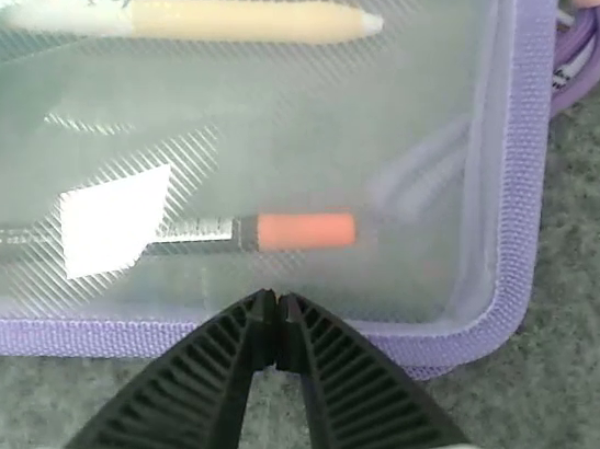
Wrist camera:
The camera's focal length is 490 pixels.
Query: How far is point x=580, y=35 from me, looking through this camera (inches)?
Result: 6 inches
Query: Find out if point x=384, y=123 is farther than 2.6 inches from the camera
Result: yes
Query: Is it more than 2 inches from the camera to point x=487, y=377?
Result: yes
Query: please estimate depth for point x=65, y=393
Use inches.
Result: 6 inches
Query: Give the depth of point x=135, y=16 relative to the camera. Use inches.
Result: 6 inches
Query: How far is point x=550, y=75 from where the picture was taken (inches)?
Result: 5 inches
